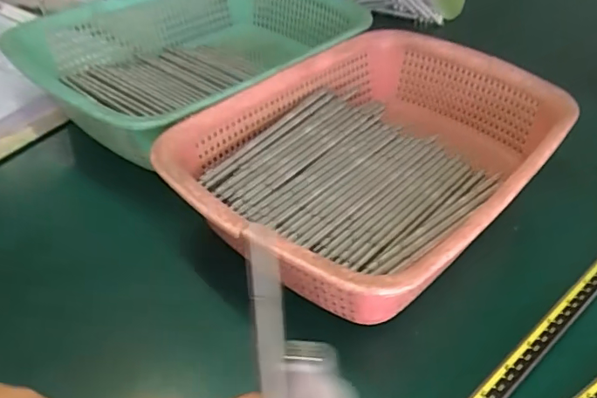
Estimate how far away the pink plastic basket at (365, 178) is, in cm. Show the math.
Opposite edges: (289, 288), (513, 64)
Real size ~ 25.6 cm
Size in pixels = sqrt((513 - 289)**2 + (288 - 64)**2) = 317 px
Focal length ~ 530 px
Depth = focal length * real size / size in pixels = 530 * 25.6 / 317 = 42.8 cm
